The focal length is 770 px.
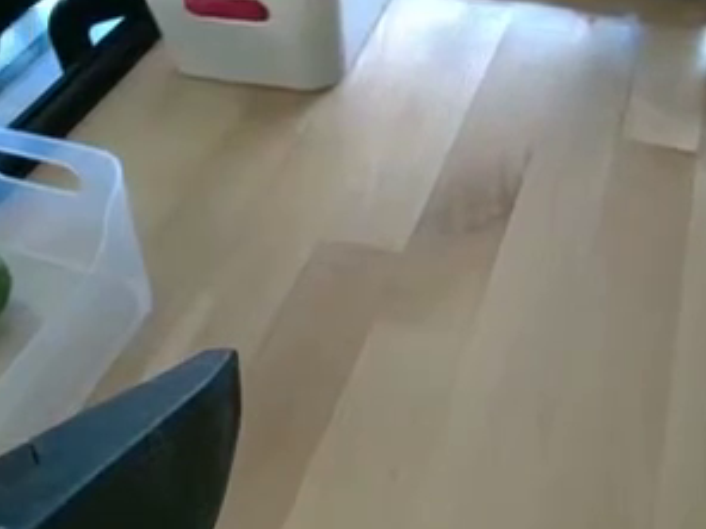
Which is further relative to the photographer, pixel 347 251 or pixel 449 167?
pixel 449 167

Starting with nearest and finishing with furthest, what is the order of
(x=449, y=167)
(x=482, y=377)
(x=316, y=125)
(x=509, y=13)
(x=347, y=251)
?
(x=482, y=377), (x=347, y=251), (x=449, y=167), (x=316, y=125), (x=509, y=13)

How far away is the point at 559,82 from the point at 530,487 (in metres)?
0.295

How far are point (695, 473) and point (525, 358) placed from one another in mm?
89

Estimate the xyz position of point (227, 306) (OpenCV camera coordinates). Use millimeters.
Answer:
(-63, 21, 402)

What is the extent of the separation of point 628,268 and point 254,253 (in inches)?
7.87

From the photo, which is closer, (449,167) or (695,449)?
(695,449)

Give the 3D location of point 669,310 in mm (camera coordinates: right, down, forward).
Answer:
(157, 23, 370)

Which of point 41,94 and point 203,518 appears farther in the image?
point 41,94

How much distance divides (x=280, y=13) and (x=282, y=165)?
95 millimetres

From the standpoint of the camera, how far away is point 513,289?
0.390 m

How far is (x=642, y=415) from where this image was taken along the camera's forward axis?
0.333 meters

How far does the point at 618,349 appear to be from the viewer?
1.178 ft

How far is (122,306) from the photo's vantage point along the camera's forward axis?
1.240 ft

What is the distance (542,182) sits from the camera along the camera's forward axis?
17.44 inches

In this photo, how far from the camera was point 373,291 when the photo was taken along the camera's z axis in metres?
0.399

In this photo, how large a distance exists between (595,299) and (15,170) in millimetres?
318

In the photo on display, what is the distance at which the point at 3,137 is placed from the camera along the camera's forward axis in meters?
0.393

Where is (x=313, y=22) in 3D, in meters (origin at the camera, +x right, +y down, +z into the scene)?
(-0.023, -0.151, 0.484)

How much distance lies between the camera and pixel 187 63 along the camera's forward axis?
1.774 ft

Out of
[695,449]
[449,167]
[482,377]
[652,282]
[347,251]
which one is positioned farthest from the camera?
[449,167]

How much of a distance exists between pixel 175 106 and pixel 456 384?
29.2 centimetres

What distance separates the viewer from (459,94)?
1.673ft
